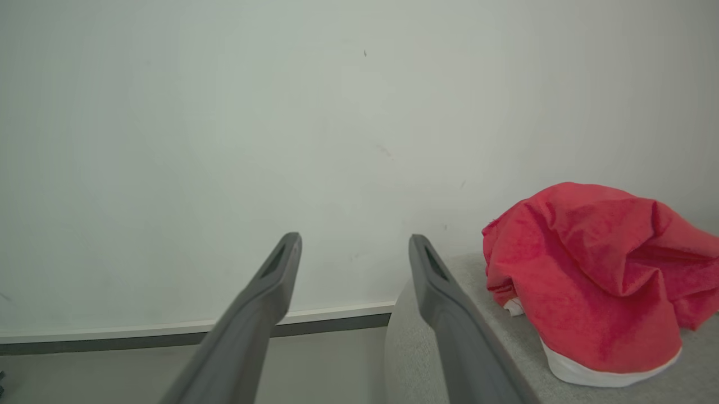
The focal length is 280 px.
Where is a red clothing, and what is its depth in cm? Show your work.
Location: (605, 262)
Opposite edges: (551, 349), (644, 198)
Apparent size = √((644 - 551)² + (349 - 198)²) = 177 px
Physical size ≈ 11.9 cm
Depth = focal length · physical size / apparent size = 280 · 11.9 / 177 = 18.8 cm
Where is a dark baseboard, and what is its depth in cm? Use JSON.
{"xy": [365, 321], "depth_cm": 67.7}
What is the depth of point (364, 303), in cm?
66.1
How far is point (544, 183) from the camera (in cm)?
55.6
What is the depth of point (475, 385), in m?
0.06
